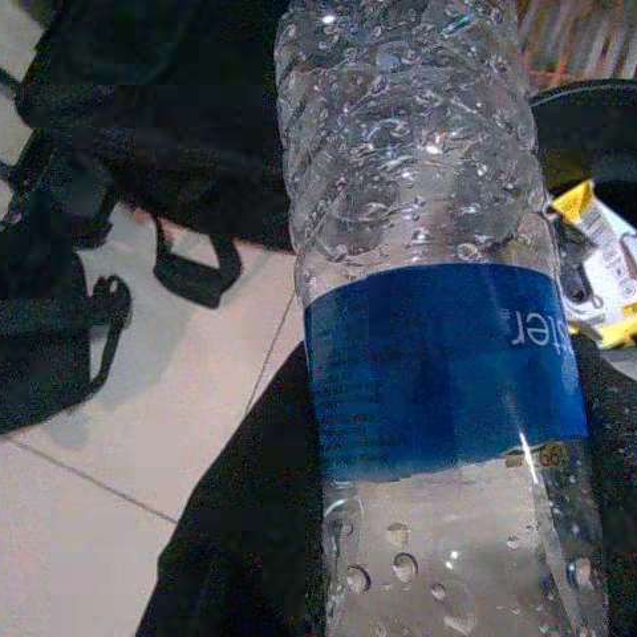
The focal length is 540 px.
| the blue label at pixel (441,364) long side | 3.8 centimeters |
